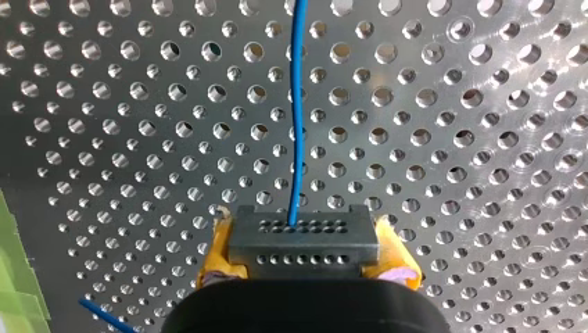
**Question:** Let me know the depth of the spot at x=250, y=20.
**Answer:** 0.187 m

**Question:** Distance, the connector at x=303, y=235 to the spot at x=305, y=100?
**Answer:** 0.098 m

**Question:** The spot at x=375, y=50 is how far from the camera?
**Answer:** 0.187 m

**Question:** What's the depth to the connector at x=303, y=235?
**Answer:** 0.122 m

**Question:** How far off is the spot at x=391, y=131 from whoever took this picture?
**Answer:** 0.206 m

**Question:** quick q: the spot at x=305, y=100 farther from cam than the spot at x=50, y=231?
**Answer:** no

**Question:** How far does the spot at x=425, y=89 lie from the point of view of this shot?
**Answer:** 0.193 m

